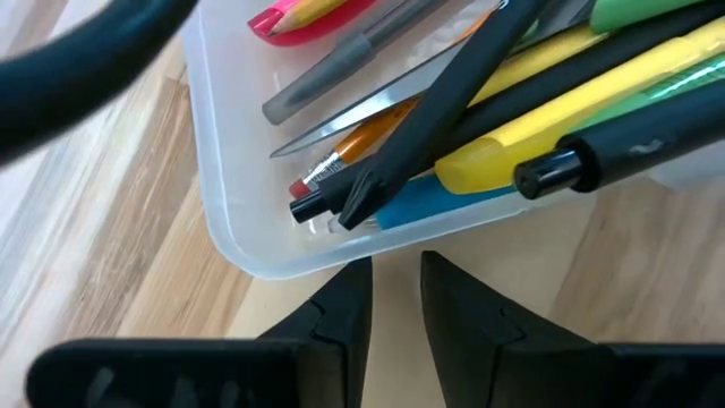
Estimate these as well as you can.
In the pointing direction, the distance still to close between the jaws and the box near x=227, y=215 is 20 mm.
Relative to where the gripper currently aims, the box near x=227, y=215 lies 57 mm to the left and 10 mm up.
